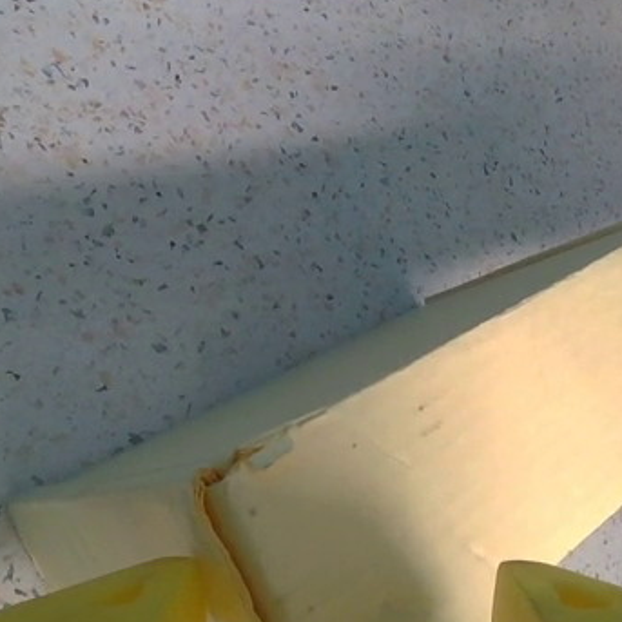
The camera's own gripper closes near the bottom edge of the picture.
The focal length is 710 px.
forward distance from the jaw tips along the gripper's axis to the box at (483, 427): 28 mm
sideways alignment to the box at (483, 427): 21 mm right
